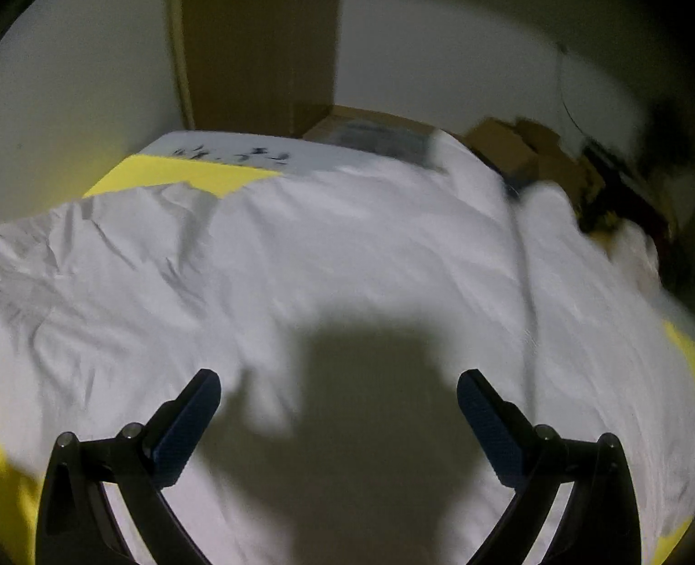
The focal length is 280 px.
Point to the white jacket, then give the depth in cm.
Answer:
(341, 273), 18.2 cm

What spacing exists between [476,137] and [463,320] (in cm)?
119.2

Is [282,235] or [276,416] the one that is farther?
[282,235]

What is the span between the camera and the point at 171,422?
2.52 inches

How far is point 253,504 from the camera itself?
96 millimetres

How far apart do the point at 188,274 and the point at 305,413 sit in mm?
121

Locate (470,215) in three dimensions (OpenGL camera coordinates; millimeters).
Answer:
(107, 59, -225)

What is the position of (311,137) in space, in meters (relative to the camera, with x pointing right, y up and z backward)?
(-0.173, 0.735, -1.282)

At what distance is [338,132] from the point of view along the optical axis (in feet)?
4.417

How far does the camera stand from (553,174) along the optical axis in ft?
2.975

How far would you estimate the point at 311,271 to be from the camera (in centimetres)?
18.1

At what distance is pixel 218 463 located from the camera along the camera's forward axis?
106mm

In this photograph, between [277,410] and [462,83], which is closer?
[277,410]

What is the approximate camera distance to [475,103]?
129.5 cm

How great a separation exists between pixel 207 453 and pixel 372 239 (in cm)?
17.1

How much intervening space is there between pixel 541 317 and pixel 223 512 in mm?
243

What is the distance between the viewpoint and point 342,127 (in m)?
1.398
